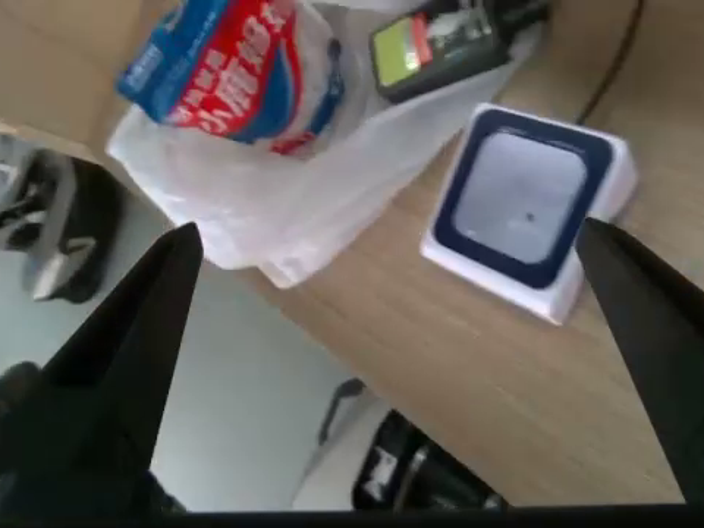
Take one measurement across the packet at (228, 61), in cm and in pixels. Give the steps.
True size: about 17.2 cm
Edges: (146, 41), (344, 90)
Size in pixels = sqrt((344 - 146)^2 + (90 - 41)^2) = 204 px
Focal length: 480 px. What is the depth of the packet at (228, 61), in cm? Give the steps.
Depth = focal length * true size / size in pixels = 480 * 17.2 / 204 = 40.5 cm
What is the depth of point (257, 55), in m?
0.384
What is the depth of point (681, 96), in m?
0.298
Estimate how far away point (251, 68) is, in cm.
38.5
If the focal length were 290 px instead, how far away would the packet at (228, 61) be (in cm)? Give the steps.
Depth = focal length * true size / size in pixels = 290 * 17.2 / 204 = 24.5 cm
